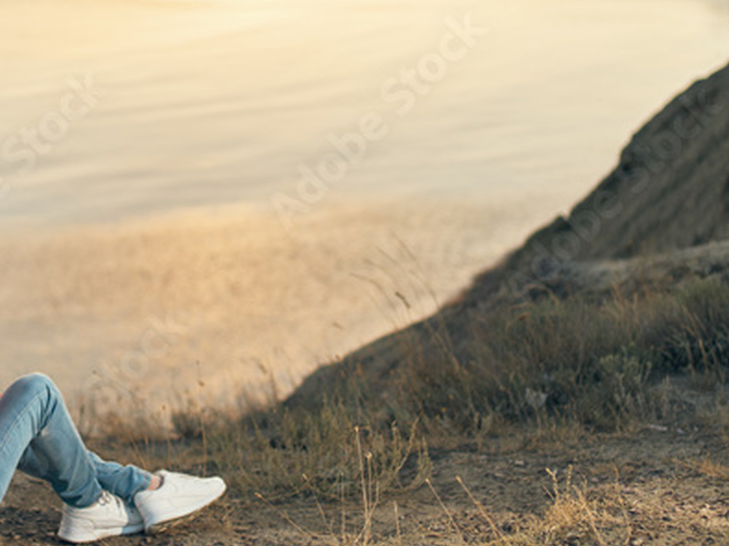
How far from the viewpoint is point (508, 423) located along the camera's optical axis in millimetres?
6477

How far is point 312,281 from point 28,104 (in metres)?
7.81

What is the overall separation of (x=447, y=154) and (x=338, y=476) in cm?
1183

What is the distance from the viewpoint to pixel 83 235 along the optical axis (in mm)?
13452

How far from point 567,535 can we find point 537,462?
1.03 m

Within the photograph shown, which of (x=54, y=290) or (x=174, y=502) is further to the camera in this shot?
(x=54, y=290)

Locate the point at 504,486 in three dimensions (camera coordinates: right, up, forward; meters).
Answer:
(0.54, -0.84, 5.63)

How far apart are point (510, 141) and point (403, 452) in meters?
12.6

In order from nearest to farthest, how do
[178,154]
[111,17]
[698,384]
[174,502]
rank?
[174,502], [698,384], [178,154], [111,17]

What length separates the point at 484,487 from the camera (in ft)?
18.5

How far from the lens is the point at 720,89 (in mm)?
15321

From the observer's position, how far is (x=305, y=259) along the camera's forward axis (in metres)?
13.2

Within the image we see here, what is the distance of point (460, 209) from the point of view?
1507 cm

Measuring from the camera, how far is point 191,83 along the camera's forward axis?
20515mm

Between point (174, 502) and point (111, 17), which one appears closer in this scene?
point (174, 502)

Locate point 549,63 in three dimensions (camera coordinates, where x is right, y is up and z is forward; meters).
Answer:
(3.03, 3.50, 23.25)

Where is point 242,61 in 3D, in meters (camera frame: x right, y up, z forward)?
(-1.99, 3.46, 22.29)

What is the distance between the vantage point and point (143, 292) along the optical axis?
12.0 meters

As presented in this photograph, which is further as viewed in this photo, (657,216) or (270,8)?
(270,8)

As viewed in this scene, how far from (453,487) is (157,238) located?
8248mm

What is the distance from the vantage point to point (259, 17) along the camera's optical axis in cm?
2644

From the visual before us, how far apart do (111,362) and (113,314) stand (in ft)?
3.31

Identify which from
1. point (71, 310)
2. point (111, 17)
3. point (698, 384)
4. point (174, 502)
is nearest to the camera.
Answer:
point (174, 502)
